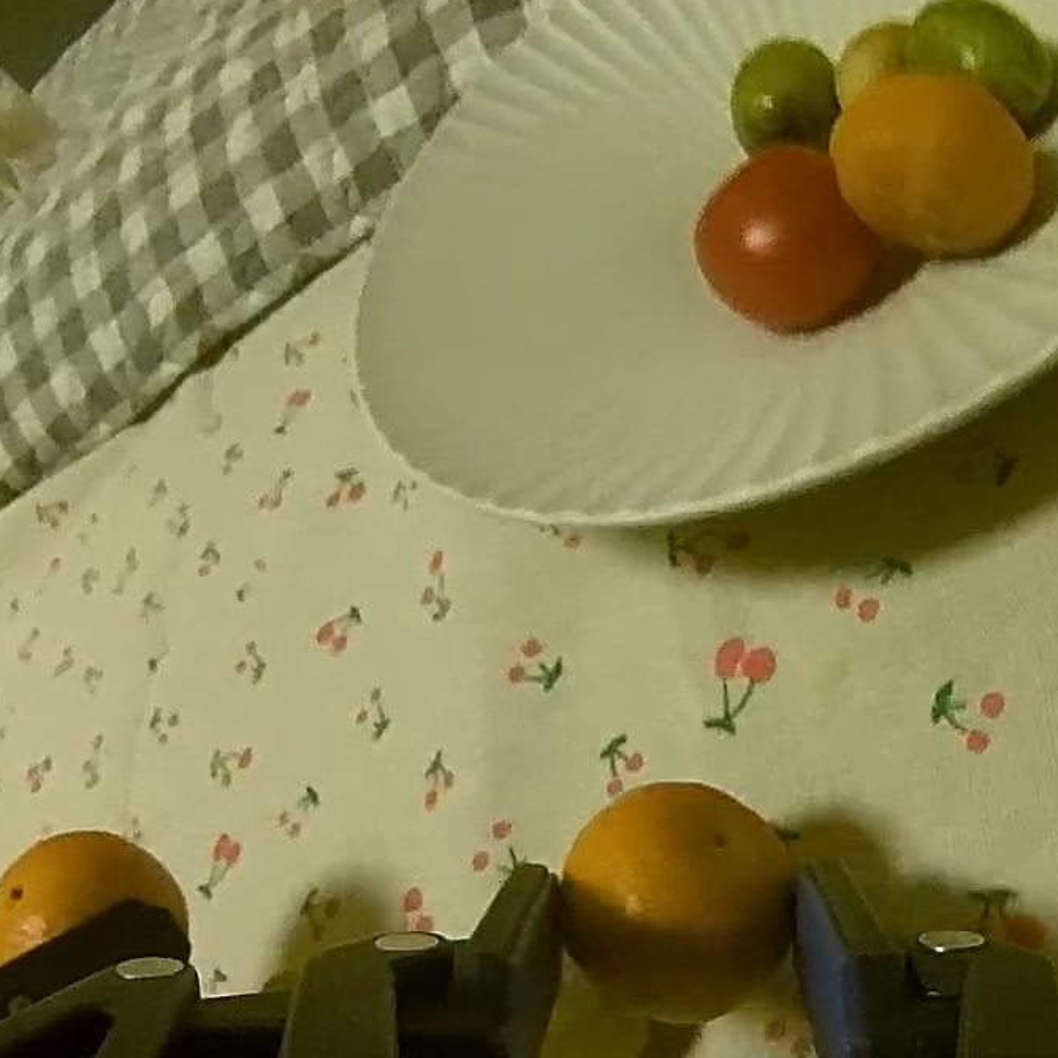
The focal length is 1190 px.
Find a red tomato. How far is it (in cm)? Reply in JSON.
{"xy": [783, 239], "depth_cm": 21.2}
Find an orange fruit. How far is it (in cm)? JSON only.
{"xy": [933, 162], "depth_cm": 18.8}
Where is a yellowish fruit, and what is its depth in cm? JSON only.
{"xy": [589, 1046], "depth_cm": 17.1}
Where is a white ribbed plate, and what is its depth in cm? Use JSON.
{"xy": [551, 398], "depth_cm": 23.5}
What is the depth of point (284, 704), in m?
0.284
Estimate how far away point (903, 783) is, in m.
0.180
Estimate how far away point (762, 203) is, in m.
0.214
